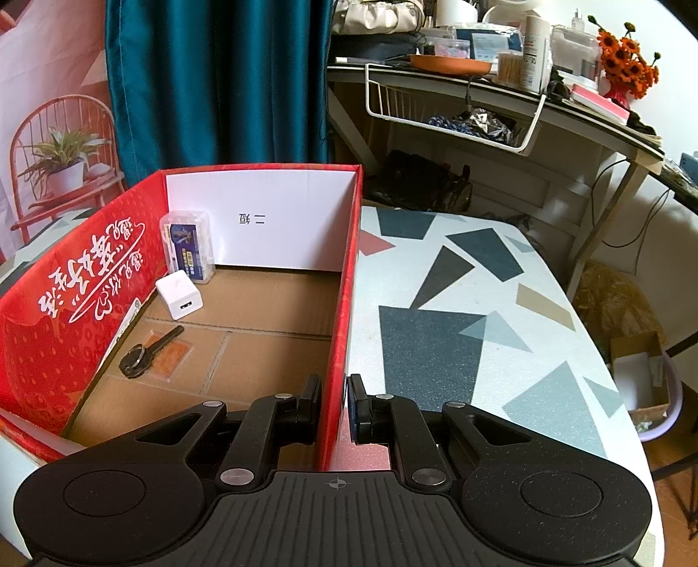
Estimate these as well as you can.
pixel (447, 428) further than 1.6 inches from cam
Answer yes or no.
yes
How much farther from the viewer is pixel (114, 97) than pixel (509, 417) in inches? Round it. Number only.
7
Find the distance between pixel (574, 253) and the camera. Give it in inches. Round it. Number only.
33
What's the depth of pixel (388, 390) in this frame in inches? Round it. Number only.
10
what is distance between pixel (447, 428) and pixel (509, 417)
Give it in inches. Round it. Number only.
8
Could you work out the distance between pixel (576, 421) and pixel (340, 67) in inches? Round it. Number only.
28
